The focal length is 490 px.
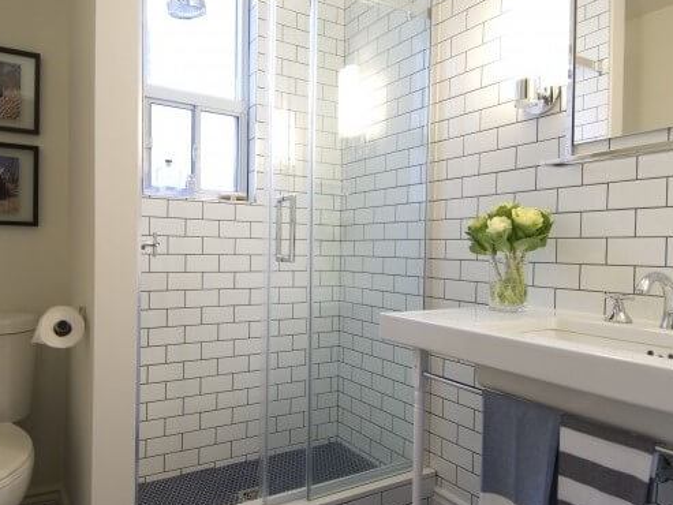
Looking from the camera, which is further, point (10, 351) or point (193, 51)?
point (193, 51)

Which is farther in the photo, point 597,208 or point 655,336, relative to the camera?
point 597,208

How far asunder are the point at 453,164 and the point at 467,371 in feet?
2.96

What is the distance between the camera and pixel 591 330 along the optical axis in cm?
154

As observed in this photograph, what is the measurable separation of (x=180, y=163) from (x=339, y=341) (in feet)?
3.98

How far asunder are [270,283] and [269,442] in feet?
2.19

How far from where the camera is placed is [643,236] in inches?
60.7

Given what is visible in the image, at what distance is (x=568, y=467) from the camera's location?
47.9 inches

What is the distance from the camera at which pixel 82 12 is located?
176cm

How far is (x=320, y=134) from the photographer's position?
7.03 ft

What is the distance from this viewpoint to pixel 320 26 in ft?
6.79

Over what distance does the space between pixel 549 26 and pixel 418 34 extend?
680mm

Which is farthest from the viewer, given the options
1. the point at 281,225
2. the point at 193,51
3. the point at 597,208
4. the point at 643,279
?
the point at 193,51

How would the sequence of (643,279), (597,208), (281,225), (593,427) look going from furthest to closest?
(281,225) → (597,208) → (643,279) → (593,427)

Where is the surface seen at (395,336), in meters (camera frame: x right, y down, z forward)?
(0.19, 0.27, 1.57)

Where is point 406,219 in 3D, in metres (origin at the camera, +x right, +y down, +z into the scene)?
(0.33, -0.16, 2.32)

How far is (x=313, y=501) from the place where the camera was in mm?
1969

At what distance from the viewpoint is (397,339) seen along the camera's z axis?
1.55m

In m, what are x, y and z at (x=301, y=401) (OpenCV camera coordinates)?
(-0.16, 0.66, 2.13)

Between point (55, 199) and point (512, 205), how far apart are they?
1.98m

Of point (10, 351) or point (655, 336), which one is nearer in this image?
point (655, 336)

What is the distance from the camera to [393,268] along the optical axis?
2.32 m

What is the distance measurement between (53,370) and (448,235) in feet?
6.32
